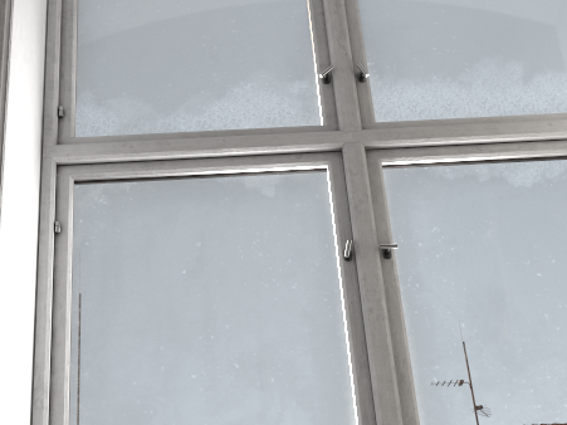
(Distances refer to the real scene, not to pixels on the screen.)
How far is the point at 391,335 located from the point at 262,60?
3.26ft

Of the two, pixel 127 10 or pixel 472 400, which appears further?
pixel 127 10

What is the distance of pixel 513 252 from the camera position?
3.09m

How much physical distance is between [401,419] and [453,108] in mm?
1023

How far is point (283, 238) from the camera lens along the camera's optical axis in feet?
10.2

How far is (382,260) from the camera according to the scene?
9.99 ft

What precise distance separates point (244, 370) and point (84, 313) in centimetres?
46

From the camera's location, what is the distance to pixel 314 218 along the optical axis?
10.3 ft

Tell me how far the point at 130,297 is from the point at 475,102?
120 centimetres

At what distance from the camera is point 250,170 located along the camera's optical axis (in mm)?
3203

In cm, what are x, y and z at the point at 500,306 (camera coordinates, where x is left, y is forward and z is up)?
(-58, 300, -25)

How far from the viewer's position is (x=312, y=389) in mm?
2861

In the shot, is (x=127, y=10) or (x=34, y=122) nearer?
(x=34, y=122)

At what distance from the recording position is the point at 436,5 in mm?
3562

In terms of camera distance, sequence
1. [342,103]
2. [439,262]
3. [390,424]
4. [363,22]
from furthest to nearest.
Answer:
1. [363,22]
2. [342,103]
3. [439,262]
4. [390,424]

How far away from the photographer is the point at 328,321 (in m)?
2.97

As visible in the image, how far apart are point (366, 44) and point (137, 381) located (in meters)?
1.30

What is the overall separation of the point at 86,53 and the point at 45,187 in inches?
20.9

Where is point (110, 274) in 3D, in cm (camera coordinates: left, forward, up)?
(47, 302, -17)

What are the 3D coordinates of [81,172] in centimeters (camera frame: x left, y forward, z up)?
(58, 317, 11)

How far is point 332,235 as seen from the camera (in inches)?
122

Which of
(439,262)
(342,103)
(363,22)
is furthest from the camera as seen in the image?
(363,22)

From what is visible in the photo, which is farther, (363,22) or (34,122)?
(363,22)
